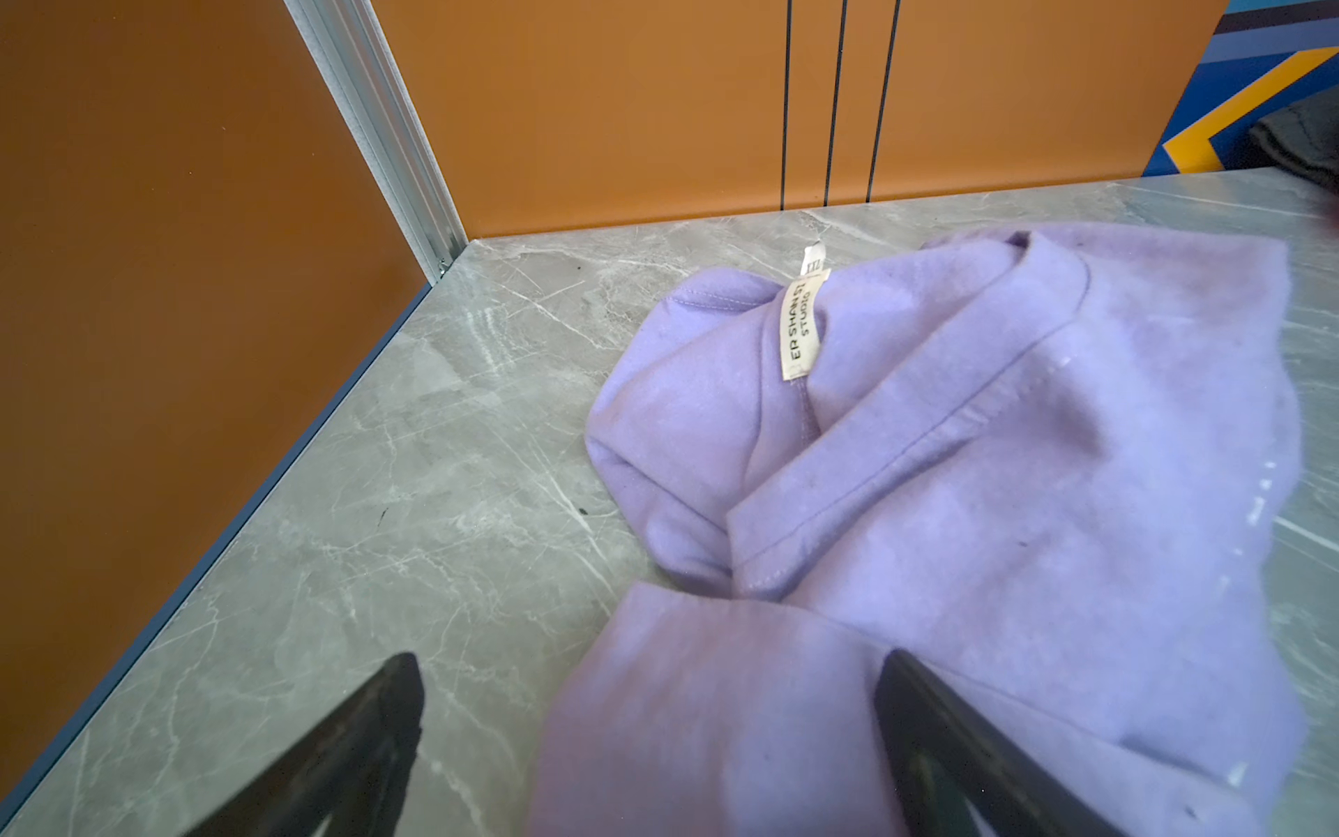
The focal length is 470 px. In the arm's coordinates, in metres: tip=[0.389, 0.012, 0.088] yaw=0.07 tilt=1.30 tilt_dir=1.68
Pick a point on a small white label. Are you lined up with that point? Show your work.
Small white label: at (797, 303)
Going straight down, the gripper lands at: (686, 776)
Error right in the image ≈ 0.054 m
Error up in the image ≈ 0.112 m
Image right, in the arm's axes = (cos(yaw), sin(yaw)) = (cos(0.07), sin(0.07)) = (0.998, 0.070)
Image up, in the arm's axes = (-sin(yaw), cos(yaw)) = (-0.070, 0.998)
Move = error right × image right + error up × image up = 0.054 × (0.998, 0.070) + 0.112 × (-0.070, 0.998) = (0.046, 0.116) m
Target = tip + move = (0.389, 0.012) + (0.046, 0.116) = (0.435, 0.128) m
Length of the move = √(0.046² + 0.116²) = 0.125 m
Lined up (within 0.02 m)? 0.125 ≥ 0.02, so no
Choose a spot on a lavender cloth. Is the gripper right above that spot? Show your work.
Lavender cloth: at (1006, 495)
Going straight down, the gripper lands at: (686, 776)
Error right in the image ≈ 0.077 m
Error up in the image ≈ 0.026 m
Image right, in the arm's axes = (cos(yaw), sin(yaw)) = (cos(0.07), sin(0.07)) = (0.998, 0.070)
Image up, in the arm's axes = (-sin(yaw), cos(yaw)) = (-0.070, 0.998)
Move = error right × image right + error up × image up = 0.077 × (0.998, 0.070) + 0.026 × (-0.070, 0.998) = (0.075, 0.031) m
Target = tip + move = (0.389, 0.012) + (0.075, 0.031) = (0.464, 0.043) m
Length of the move = √(0.075² + 0.031²) = 0.081 m
Lined up (within 0.02 m)? 0.081 ≥ 0.02, so no
